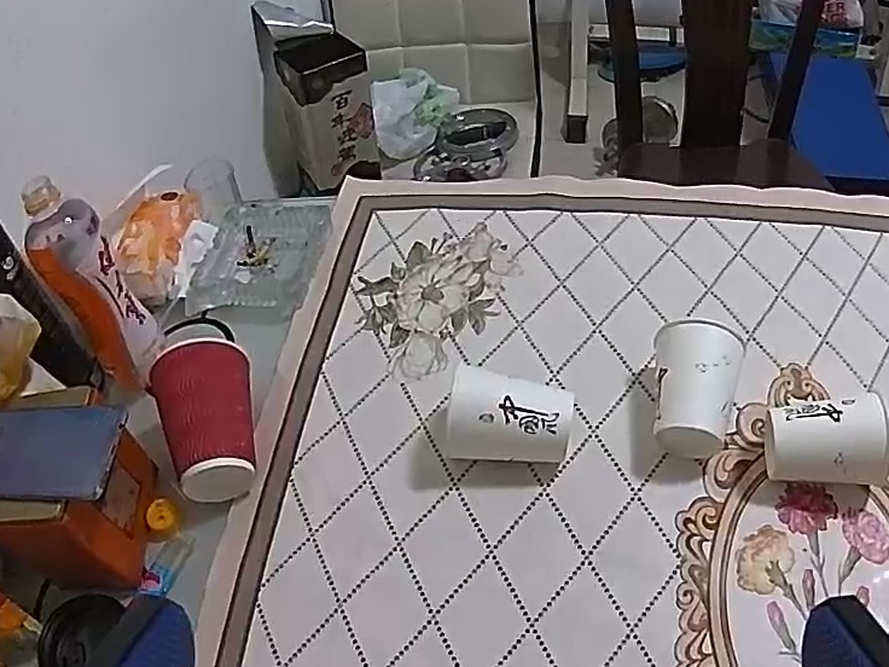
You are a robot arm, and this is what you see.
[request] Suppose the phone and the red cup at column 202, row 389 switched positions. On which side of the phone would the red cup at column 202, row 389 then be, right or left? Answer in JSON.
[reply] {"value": "left"}
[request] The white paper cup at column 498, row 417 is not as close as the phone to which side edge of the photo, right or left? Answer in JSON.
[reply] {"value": "left"}
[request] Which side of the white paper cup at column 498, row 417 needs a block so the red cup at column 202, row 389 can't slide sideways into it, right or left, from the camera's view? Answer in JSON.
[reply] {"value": "left"}
